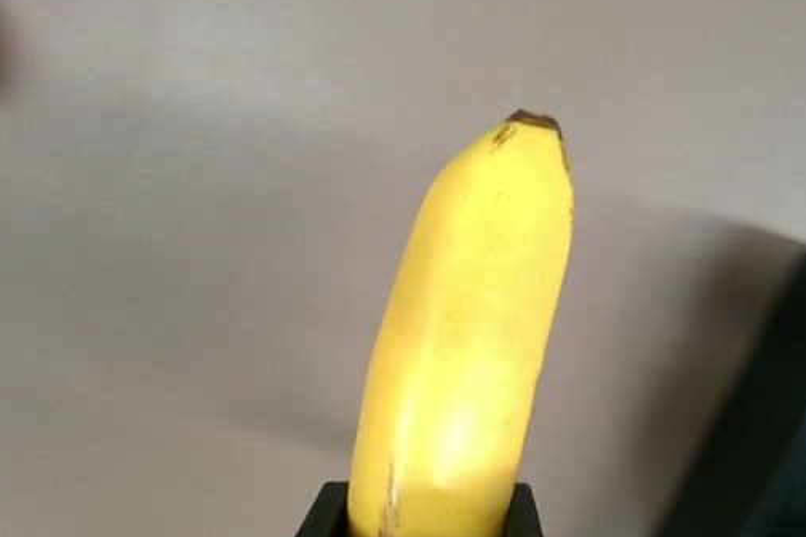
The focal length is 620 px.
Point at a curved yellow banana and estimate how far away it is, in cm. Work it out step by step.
Location: (456, 360)
Edges: (366, 382), (530, 411)
Span in the image = √((530 − 366)² + (411 − 382)²) = 167 px
Physical span ≈ 3.7 cm
Distance from the camera = focal length × physical span / span in the image = 620 × 3.7 / 167 = 13.7 cm
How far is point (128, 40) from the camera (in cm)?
35.6
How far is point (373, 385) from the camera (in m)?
0.137
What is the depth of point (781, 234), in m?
0.358
